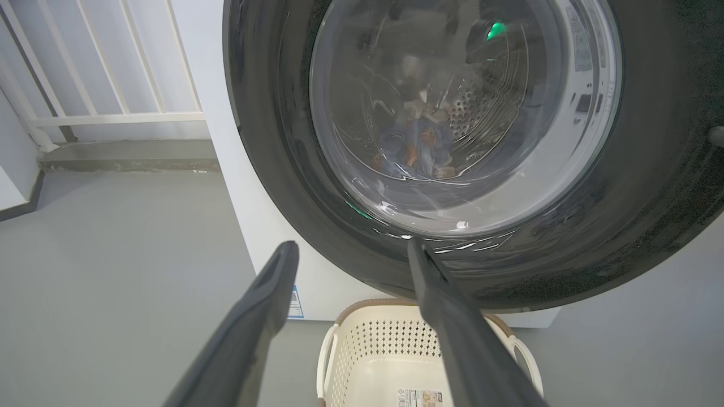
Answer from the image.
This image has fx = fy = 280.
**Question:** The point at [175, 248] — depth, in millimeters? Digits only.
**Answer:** 757

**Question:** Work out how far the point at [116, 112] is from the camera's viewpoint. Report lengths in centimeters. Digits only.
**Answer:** 105.3

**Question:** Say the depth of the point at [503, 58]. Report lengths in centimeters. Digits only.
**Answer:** 30.5

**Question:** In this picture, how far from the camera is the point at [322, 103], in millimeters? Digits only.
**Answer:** 332

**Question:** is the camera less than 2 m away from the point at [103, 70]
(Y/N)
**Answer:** Y

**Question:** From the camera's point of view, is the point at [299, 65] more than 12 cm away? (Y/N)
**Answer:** Y

